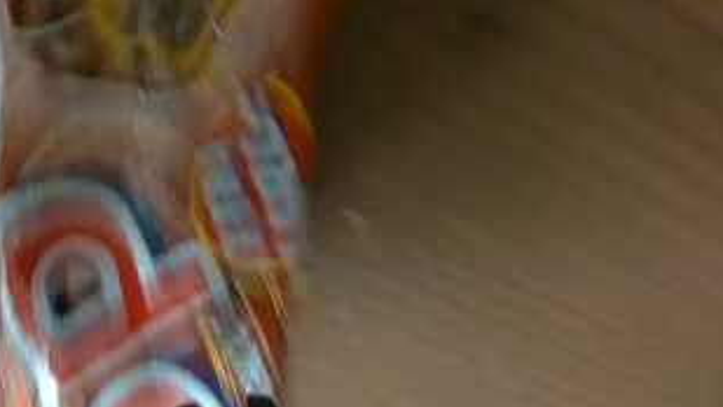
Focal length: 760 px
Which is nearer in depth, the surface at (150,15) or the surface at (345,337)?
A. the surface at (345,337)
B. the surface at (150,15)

B

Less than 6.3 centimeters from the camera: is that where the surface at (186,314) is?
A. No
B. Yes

A

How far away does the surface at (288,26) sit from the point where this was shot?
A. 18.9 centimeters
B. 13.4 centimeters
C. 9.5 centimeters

C

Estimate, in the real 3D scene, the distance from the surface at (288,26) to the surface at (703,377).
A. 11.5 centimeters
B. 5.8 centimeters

A

